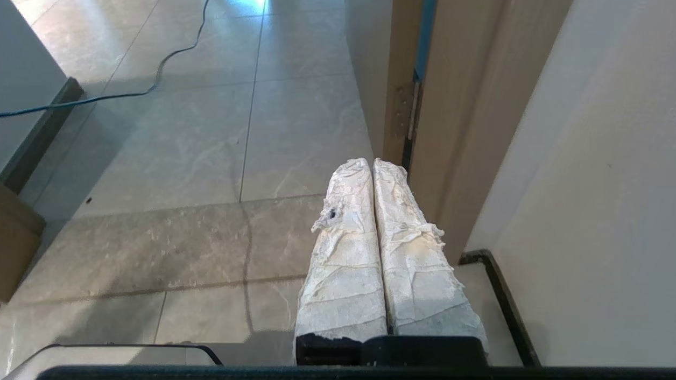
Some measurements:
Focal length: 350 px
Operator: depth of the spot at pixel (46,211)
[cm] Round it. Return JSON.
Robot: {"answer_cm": 98}
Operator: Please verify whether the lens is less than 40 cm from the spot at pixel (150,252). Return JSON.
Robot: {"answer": false}
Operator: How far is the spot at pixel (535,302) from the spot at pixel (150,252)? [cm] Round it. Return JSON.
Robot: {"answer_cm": 89}
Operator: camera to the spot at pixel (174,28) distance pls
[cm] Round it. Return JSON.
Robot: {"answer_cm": 171}
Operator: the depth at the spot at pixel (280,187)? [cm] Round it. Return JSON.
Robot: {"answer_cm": 101}
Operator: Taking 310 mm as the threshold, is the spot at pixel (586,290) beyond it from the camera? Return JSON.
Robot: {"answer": true}
